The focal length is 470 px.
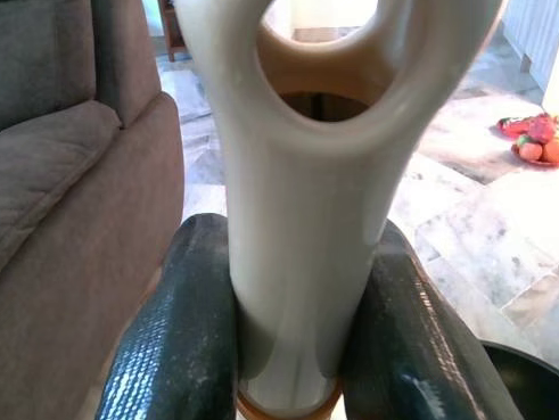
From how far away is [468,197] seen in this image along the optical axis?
1406 mm

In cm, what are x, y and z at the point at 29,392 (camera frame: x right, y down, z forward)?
(-34.6, 25.2, 62.2)

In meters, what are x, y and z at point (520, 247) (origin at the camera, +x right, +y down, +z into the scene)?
(0.613, 0.096, 1.220)

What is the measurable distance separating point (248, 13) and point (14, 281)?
24.79 inches

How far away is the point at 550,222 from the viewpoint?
1293 mm

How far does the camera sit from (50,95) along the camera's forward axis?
78.8 cm

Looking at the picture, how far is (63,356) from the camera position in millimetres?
696

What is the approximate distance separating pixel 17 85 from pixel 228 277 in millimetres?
861

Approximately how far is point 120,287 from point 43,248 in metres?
0.239

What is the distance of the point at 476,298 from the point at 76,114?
3.061 feet

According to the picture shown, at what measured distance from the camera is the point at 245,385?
3.36 inches

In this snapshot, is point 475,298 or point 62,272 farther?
point 475,298

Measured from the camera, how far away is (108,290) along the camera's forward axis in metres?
0.815

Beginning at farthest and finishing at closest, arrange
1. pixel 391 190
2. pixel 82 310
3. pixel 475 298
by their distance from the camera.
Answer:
1. pixel 475 298
2. pixel 82 310
3. pixel 391 190

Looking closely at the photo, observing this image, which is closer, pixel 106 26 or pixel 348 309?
pixel 348 309

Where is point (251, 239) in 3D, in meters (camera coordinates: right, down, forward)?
(-0.004, 0.004, 0.063)

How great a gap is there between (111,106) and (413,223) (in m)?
0.865

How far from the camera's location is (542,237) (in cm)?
124.4

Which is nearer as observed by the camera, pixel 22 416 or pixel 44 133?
pixel 22 416

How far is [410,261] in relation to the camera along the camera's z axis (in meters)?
0.087

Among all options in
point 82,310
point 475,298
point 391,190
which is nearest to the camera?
point 391,190

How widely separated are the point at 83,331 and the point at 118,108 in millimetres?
413

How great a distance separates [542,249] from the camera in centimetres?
120.8
